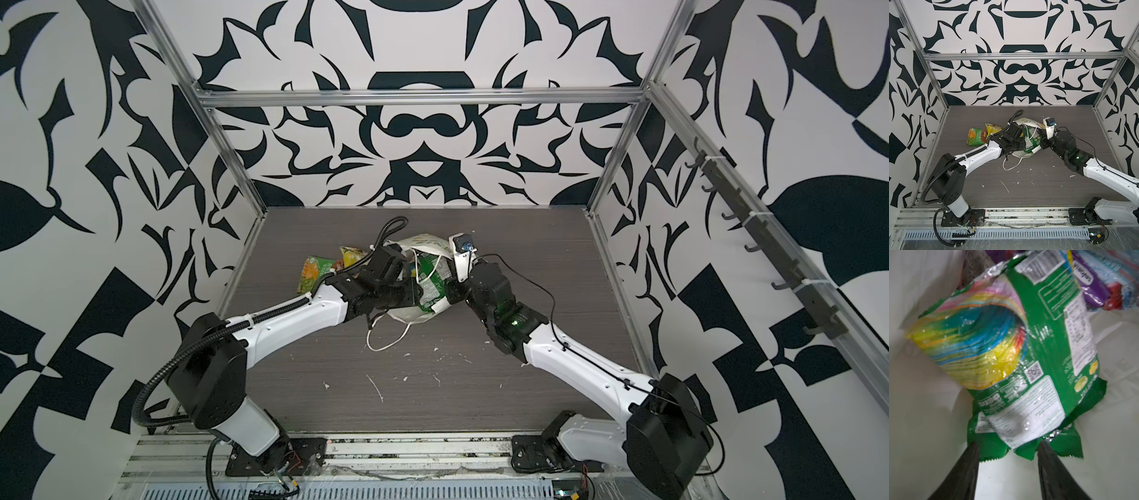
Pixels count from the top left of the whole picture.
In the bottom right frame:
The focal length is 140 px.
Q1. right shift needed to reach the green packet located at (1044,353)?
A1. yes

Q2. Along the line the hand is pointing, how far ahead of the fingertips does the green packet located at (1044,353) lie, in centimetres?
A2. 3.3 cm forward.

